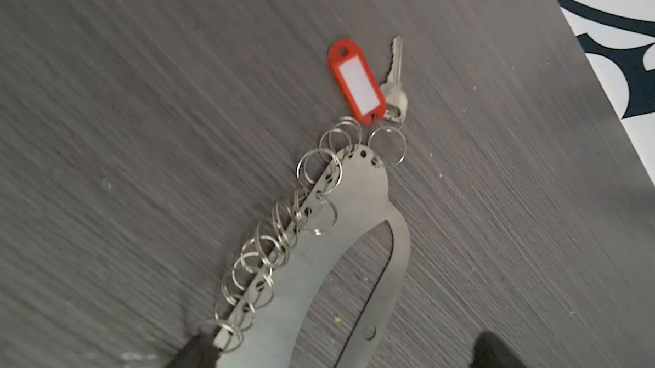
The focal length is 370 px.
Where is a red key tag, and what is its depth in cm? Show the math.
Position in the image: (346, 58)
Edges: (338, 41), (375, 121)
Apparent size = sqrt((375 - 338)^2 + (121 - 41)^2) = 88 px
Physical size: about 4.9 cm
Distance = focal length * physical size / apparent size = 370 * 4.9 / 88 = 20.6 cm
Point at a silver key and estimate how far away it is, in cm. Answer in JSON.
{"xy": [390, 88], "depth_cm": 23.5}
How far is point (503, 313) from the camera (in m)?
0.270
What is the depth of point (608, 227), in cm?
37.1
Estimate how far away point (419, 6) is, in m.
0.261
